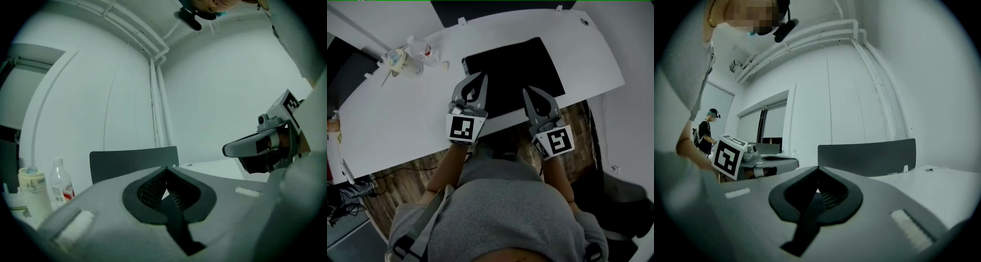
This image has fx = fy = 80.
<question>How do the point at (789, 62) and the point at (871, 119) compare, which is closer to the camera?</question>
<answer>The point at (871, 119) is nearer.</answer>
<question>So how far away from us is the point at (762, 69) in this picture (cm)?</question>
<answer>I'd estimate 174 centimetres.</answer>
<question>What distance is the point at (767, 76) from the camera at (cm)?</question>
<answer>Depth: 143 centimetres.</answer>
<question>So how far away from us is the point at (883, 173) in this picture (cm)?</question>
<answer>Close to 42 centimetres.</answer>
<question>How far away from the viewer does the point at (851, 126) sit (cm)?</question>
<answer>About 67 centimetres from the camera.</answer>
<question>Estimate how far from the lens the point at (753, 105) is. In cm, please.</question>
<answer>135 centimetres.</answer>
